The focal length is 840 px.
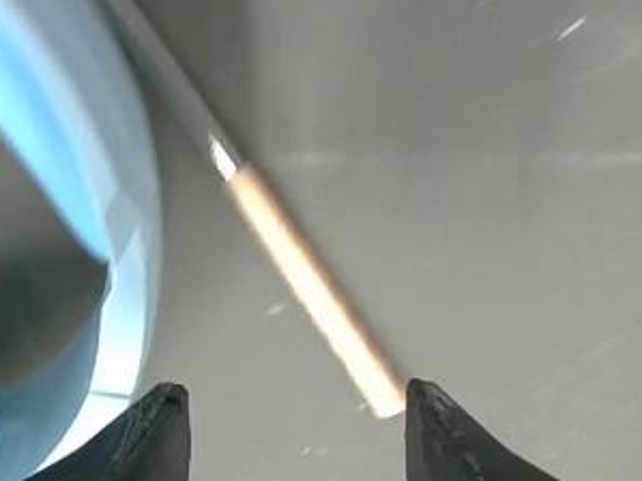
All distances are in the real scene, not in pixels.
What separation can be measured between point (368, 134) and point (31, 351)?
105 millimetres

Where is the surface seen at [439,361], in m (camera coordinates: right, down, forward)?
(0.030, 0.031, 0.216)

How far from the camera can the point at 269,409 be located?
8.90 inches

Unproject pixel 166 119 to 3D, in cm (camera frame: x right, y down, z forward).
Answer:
(-3.3, -2.5, 17.7)

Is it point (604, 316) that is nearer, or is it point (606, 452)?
point (604, 316)

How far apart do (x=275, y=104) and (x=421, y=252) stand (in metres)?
0.050

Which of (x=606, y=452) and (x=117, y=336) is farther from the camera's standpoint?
(x=606, y=452)

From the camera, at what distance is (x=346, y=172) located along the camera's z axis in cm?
18.5

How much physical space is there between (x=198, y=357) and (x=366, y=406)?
4.7cm

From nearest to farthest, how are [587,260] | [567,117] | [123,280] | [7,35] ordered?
[7,35], [123,280], [567,117], [587,260]

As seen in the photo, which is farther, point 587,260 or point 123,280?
point 587,260

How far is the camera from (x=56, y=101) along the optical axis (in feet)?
0.424

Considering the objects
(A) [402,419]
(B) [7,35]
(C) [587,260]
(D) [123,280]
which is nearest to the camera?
(B) [7,35]

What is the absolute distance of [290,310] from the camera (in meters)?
0.207

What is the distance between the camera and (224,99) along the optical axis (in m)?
0.176

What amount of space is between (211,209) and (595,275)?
3.61 inches

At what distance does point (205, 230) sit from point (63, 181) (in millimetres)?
53

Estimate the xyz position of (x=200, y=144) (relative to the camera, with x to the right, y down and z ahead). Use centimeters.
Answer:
(-2.6, -2.0, 18.0)

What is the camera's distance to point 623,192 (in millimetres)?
188

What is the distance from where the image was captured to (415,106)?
0.579 ft

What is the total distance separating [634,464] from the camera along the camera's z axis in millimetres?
238

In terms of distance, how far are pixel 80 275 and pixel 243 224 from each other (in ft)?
0.140

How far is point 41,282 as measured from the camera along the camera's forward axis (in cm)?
20.1
